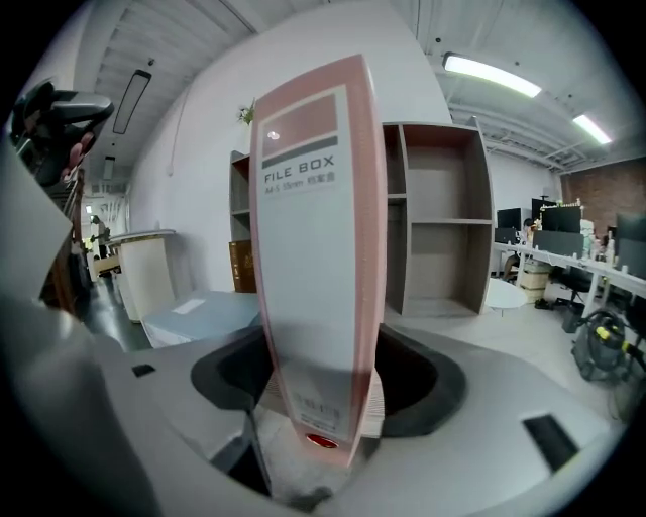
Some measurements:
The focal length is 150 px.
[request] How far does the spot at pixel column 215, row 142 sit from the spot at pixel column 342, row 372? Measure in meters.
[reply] 1.19
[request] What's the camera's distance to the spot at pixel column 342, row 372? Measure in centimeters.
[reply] 6
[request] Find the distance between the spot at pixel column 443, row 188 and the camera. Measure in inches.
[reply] 17
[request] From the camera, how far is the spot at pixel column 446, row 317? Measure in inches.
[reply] 14
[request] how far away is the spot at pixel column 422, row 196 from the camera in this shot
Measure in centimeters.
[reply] 45
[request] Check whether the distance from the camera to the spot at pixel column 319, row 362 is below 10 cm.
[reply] Yes
